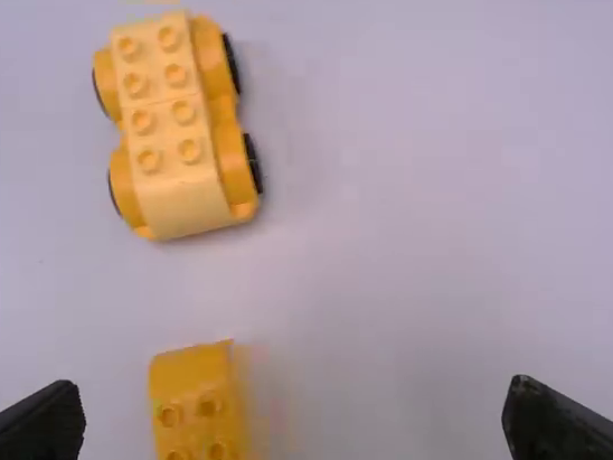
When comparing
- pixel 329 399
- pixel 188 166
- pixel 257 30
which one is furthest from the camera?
pixel 257 30

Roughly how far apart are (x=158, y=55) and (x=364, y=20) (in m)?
0.102

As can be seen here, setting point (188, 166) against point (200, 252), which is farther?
point (200, 252)

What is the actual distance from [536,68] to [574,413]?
0.599 ft

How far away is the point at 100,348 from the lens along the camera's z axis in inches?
7.41

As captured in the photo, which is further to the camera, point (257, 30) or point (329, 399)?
point (257, 30)

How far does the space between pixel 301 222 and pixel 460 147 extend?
3.15 inches

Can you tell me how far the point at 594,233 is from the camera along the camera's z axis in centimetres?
19.5

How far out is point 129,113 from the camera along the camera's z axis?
163 mm

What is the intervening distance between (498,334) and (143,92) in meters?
0.174

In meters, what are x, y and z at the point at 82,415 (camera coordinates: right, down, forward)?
(-0.050, 0.042, 0.094)

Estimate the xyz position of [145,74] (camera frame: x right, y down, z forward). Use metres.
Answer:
(-0.062, -0.060, 0.169)

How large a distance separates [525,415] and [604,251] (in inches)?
5.51

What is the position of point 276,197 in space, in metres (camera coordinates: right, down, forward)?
(-0.014, -0.015, 0.200)

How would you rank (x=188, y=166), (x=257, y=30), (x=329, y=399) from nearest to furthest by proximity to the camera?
(x=188, y=166)
(x=329, y=399)
(x=257, y=30)

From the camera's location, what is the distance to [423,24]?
21.5cm

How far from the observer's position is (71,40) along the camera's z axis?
21.6 cm

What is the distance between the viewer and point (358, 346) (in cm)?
18.7

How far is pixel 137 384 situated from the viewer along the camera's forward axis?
18.5cm

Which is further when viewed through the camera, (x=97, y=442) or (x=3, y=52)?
(x=3, y=52)

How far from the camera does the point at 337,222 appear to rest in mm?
197

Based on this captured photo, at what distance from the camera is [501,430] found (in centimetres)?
18.0
